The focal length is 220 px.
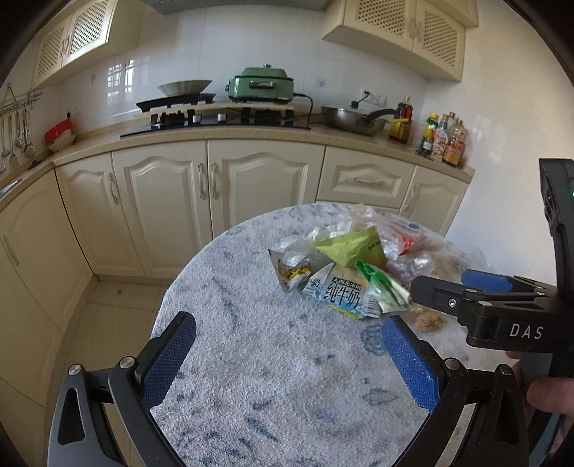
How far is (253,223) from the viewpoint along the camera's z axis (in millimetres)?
382

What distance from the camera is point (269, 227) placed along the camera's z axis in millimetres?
379

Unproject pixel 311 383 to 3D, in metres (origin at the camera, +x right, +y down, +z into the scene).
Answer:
(0.022, 0.125, 0.191)

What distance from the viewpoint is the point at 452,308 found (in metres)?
0.15

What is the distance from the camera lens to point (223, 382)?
18.0 cm

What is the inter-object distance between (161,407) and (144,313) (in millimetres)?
1046

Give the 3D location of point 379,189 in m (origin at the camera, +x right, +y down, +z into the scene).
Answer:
(0.385, -0.267, 0.880)

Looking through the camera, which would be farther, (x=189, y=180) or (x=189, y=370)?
(x=189, y=180)

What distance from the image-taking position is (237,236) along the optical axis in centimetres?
35.2

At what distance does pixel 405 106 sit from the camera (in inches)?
35.61

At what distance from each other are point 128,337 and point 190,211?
2.287 feet

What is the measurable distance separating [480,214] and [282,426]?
1152 mm

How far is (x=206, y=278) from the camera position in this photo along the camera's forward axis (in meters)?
0.28

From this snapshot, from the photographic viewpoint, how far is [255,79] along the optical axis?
63.2 cm

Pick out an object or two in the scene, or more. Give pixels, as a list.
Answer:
- small green light (570,194)

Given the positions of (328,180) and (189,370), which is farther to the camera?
(328,180)

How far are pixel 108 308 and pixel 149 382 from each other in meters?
1.30

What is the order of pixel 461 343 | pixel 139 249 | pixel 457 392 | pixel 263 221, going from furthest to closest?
pixel 139 249 → pixel 263 221 → pixel 461 343 → pixel 457 392
